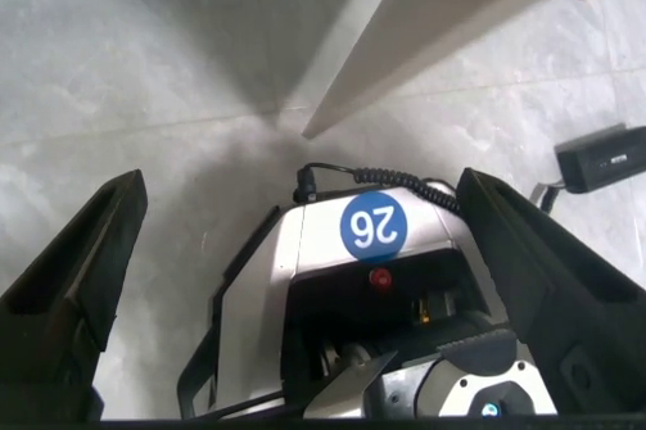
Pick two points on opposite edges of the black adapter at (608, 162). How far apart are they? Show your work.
True size ≈ 11.5 cm
Edges: (599, 133), (615, 181)
Size in the image = √((615 - 599)² + (181 - 133)²) = 51 px
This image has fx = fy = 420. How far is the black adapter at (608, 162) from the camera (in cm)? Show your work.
Distance = focal length × true size / size in the image = 420 × 11.5 / 51 = 94.7 cm
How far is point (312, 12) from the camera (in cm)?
82.1
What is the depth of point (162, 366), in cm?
77.4
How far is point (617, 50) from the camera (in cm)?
98.3
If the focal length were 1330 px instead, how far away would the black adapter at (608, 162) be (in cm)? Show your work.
Distance = focal length × true size / size in the image = 1330 × 11.5 / 51 = 299.9 cm
